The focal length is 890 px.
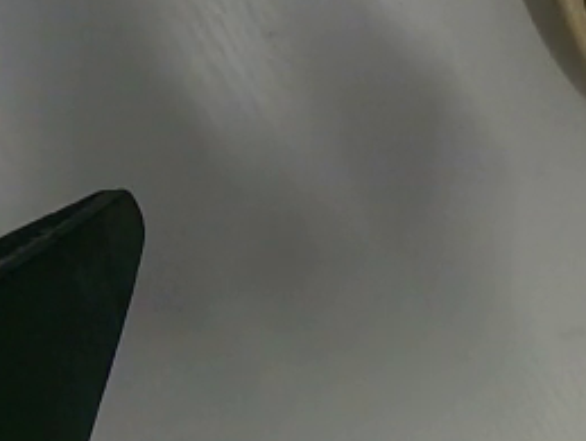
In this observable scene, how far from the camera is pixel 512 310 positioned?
0.23 metres

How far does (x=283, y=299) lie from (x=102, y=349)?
0.08 meters

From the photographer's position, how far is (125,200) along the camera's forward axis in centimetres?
15.3

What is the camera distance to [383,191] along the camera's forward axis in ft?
0.70

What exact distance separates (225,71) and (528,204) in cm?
8.3

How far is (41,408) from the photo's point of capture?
0.12m

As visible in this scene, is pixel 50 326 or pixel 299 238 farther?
pixel 299 238

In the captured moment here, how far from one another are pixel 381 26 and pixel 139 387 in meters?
0.10

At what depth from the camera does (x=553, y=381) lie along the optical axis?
0.777ft

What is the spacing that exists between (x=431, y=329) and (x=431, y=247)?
2.1 centimetres

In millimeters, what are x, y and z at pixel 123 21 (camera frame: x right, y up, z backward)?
(-36, 43, -192)

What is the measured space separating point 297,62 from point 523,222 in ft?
0.23

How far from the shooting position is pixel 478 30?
20.6cm

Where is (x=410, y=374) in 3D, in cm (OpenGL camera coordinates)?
(3.0, -3.8, -22.8)

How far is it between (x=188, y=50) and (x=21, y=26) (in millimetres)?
34

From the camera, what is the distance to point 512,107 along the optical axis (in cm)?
21.3

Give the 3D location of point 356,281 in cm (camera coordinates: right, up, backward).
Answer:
(1.6, -1.4, -21.8)

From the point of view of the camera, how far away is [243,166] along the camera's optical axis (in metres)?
0.20

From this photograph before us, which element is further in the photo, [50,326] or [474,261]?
[474,261]

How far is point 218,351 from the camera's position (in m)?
0.22
